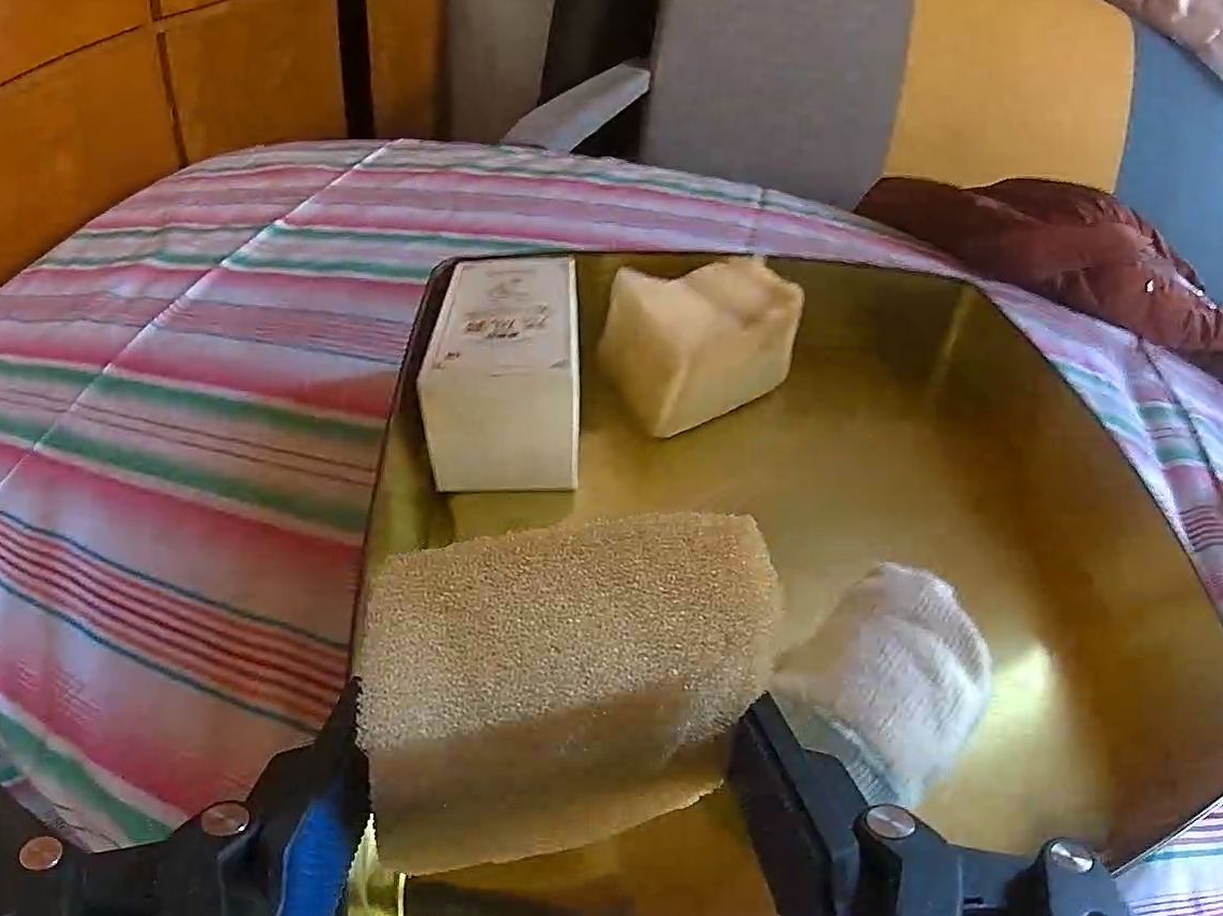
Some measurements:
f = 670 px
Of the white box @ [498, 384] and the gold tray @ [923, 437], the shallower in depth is the white box.
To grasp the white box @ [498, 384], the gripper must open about 5 cm.
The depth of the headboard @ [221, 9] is 60 cm.
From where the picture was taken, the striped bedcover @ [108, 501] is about 24 cm away.
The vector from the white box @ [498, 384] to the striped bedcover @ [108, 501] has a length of 18 cm.
